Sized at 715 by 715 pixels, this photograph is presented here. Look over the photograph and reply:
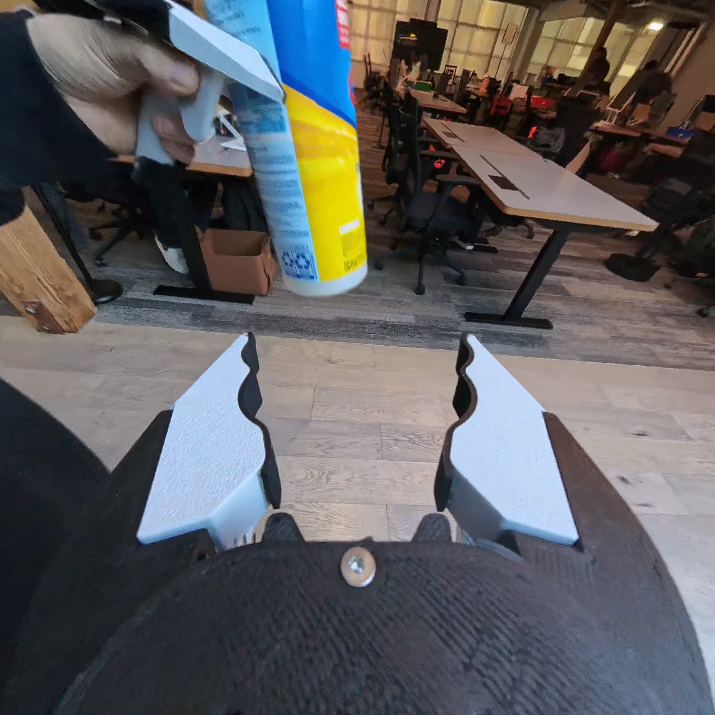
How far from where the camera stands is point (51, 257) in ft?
4.318

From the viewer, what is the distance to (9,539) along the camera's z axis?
0.129m

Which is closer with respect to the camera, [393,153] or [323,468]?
[323,468]

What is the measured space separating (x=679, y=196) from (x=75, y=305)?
4797mm

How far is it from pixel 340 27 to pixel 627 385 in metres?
2.152

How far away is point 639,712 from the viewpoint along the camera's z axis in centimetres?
3.7

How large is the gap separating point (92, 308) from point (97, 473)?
1.853m

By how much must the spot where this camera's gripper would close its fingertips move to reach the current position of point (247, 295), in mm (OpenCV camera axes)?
(-673, -364, 1688)

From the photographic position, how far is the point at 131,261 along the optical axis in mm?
1963

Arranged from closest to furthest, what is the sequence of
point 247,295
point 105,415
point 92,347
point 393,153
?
point 105,415
point 92,347
point 247,295
point 393,153

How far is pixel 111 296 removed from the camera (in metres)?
1.669

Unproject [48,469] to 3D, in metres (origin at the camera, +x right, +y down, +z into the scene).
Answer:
(-0.165, 0.060, 0.160)

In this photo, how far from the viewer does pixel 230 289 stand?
182.4 cm

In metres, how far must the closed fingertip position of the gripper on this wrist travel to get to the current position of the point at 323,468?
1.095

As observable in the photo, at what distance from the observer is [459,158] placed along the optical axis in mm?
2019

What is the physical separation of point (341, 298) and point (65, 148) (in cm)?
175.8

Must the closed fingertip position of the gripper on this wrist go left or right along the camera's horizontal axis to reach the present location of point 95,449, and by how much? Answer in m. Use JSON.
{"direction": "left", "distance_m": 0.960}

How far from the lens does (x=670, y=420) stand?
4.992 ft

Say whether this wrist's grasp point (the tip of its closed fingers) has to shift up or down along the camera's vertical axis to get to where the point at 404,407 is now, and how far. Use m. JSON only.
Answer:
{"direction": "down", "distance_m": 0.246}

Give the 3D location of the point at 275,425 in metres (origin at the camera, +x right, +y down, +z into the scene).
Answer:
(-0.346, 0.283, 1.257)

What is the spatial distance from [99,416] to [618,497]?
1574mm

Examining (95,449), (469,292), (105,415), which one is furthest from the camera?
(469,292)

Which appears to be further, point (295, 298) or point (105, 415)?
point (295, 298)

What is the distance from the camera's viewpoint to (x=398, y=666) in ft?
0.131

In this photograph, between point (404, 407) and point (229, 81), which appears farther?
point (404, 407)

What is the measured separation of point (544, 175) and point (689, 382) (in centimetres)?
150.4

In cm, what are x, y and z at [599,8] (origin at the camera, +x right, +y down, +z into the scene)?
(397.8, -574.2, 493.4)
